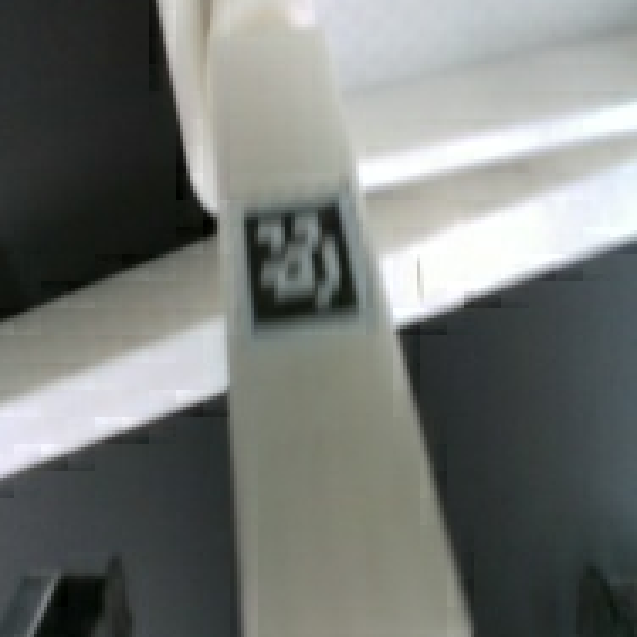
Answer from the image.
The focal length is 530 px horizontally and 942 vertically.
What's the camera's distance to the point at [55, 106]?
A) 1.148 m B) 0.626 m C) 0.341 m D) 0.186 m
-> D
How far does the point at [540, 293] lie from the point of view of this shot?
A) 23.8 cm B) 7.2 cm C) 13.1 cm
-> A
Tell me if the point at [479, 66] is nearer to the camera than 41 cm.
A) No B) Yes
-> B
